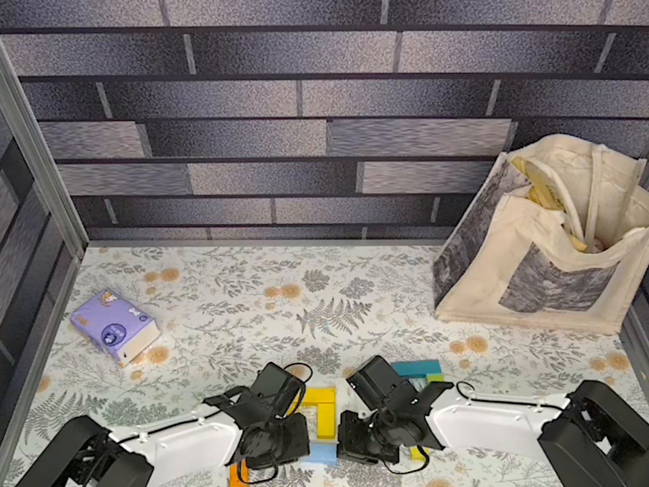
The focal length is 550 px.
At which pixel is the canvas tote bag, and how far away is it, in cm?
(559, 232), 87.5 cm
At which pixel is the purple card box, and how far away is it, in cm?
(116, 327), 101.4 cm
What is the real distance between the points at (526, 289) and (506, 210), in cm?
15.5
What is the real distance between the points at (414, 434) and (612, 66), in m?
0.747
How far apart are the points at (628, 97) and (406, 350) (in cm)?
61.5
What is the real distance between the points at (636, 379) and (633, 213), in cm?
31.5
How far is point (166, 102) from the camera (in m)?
1.011
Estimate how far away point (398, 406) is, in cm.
75.0
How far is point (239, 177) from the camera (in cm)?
114.4
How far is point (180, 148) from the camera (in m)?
1.084
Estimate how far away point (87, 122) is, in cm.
103.8
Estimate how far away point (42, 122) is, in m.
1.037
